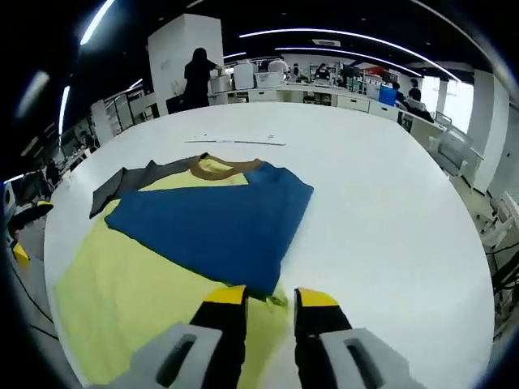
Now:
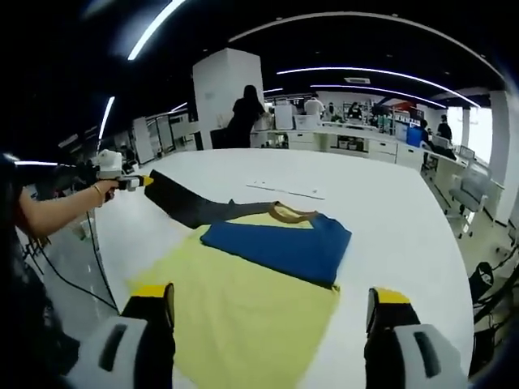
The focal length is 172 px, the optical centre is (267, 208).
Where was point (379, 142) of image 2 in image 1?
[349, 98]
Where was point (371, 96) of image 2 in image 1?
[341, 59]
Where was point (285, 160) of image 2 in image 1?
[238, 113]
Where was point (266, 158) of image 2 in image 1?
[218, 113]
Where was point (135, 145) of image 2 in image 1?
[95, 131]
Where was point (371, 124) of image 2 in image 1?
[339, 85]
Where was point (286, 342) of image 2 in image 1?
out of view
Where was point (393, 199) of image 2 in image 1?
[380, 145]
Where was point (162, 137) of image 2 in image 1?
[121, 117]
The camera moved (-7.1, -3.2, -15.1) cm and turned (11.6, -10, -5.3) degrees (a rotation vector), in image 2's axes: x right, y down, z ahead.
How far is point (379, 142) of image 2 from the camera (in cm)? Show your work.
In image 1: (349, 98)
Lens distortion: too large to triangulate
Depth ≈ 172.9 cm
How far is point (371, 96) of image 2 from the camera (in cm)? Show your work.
In image 1: (341, 59)
Lens distortion: too large to triangulate
Depth ≈ 436.4 cm
